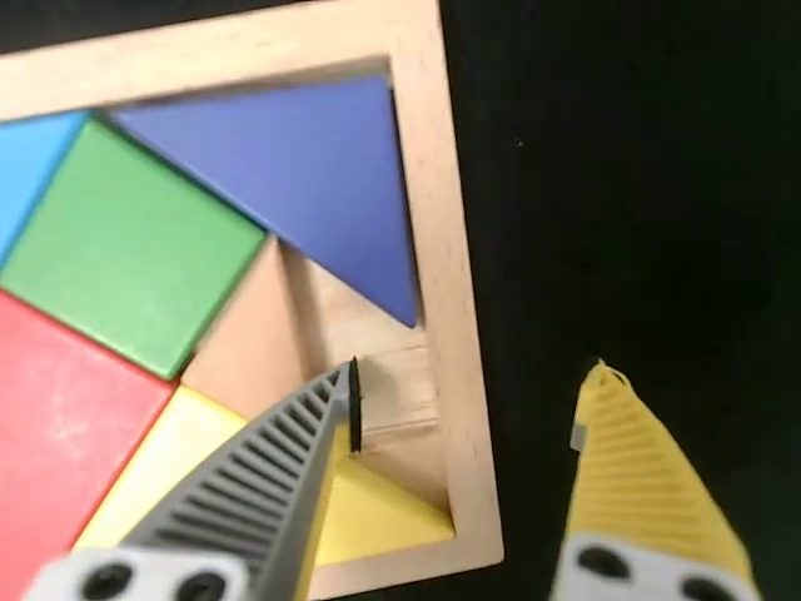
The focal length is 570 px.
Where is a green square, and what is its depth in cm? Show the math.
Pixel: (129, 253)
Edges: (84, 332), (179, 174)
Apparent span = √((179 − 84)² + (332 − 174)²) = 184 px
True span ≈ 3.5 cm
Distance from the camera = focal length × true span ÷ apparent span = 570 × 3.5 ÷ 184 = 10.8 cm
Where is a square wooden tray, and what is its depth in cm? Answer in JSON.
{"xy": [427, 428], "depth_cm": 12.4}
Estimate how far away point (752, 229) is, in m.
0.12
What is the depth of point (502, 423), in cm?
12.3
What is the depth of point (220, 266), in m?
0.11
